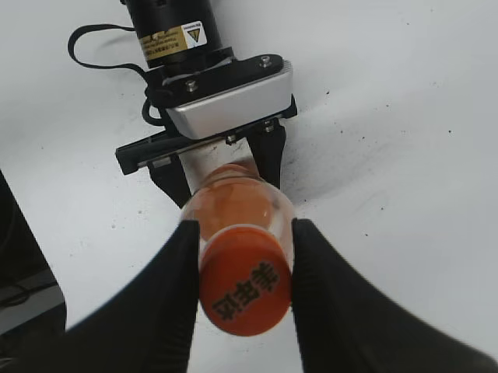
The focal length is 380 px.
Operator: In this image, how far are the gripper's fingertips from the cap at (247, 289) in centimetres? Just the number.
Robot: 1.7
